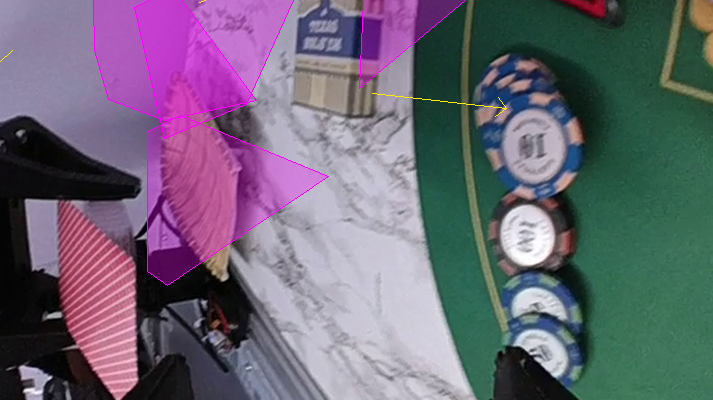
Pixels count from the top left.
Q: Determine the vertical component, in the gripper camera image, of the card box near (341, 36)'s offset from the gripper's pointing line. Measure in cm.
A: up: 2.1 centimeters
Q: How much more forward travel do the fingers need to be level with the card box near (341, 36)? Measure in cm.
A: approx. 20.8 centimeters
